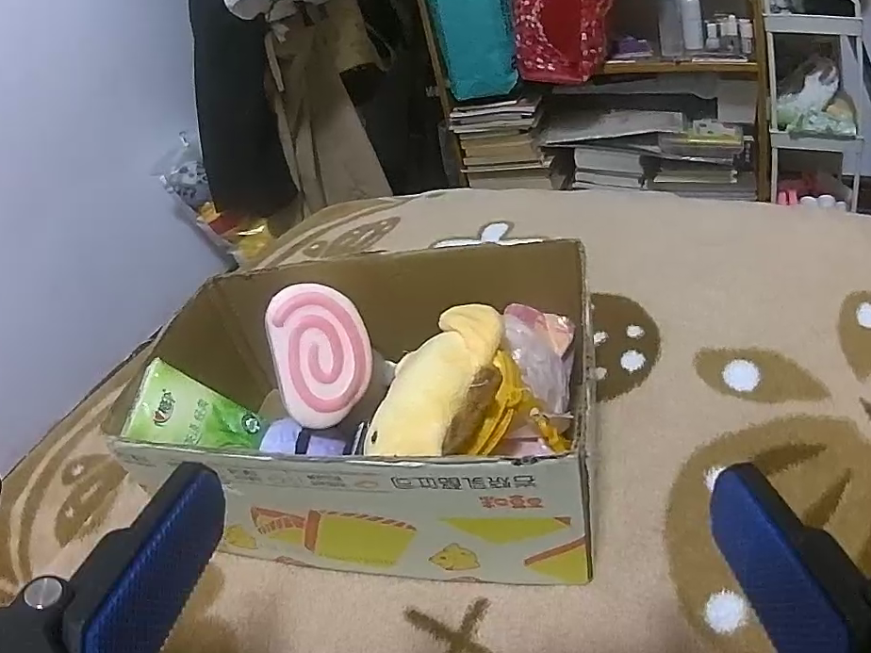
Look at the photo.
If a push sent the green tissue pack sliding away from the yellow plush dog, which direction would it head from the camera's viewpoint, left or right?
(A) left
(B) right
Answer:
(A) left
Assuming grippers parked at each side edge of the image and the closer one picks things up, will the left gripper pick up the green tissue pack?
(A) yes
(B) no
Answer:
(A) yes
